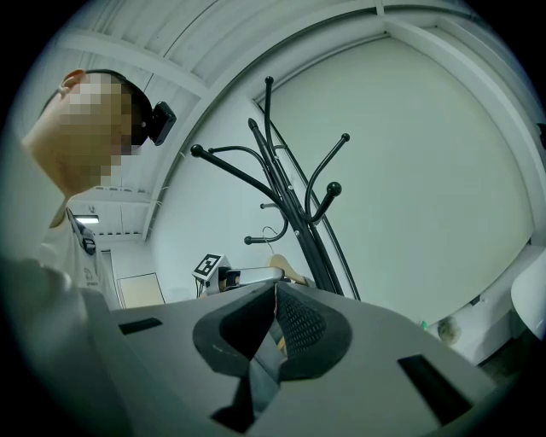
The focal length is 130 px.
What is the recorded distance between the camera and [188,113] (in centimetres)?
93.8

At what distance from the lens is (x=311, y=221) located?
0.237 metres

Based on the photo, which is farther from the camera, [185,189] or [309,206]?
[185,189]

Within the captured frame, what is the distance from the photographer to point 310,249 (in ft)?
0.835

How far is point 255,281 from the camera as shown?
20.1 centimetres

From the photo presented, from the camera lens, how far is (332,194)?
0.168 m

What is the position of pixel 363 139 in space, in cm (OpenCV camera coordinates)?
(47.2, -41.5, 54.1)

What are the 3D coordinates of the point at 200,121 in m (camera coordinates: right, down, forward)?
(-0.795, -1.047, 1.100)

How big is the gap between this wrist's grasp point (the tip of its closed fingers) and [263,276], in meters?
0.107

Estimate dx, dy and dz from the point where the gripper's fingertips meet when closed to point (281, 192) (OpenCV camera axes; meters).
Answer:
(0.025, -0.110, 0.182)

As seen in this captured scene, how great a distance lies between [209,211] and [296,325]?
0.991 m

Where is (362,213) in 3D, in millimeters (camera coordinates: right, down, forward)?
(417, -19, 540)

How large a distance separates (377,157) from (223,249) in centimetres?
104.7

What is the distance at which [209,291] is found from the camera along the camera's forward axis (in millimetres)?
191

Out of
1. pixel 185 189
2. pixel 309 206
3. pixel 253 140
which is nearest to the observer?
pixel 309 206

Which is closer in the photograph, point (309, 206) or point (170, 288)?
point (309, 206)

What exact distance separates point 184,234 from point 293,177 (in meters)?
1.207

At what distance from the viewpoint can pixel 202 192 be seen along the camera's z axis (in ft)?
3.231

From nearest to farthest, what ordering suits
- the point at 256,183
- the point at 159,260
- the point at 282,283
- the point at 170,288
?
the point at 282,283 → the point at 256,183 → the point at 170,288 → the point at 159,260

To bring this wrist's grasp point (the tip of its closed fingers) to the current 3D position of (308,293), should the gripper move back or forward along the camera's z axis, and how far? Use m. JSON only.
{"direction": "back", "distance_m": 0.019}

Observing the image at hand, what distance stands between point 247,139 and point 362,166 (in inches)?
27.09

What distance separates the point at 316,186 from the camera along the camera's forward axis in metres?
0.661

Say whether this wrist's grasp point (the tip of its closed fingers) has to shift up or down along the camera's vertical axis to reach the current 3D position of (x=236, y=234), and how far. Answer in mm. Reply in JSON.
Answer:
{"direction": "down", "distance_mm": 47}

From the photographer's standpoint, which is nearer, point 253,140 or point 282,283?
point 282,283

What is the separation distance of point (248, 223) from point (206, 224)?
17.70 inches

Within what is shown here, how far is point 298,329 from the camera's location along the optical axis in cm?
7.0

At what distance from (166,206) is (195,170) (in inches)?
38.08
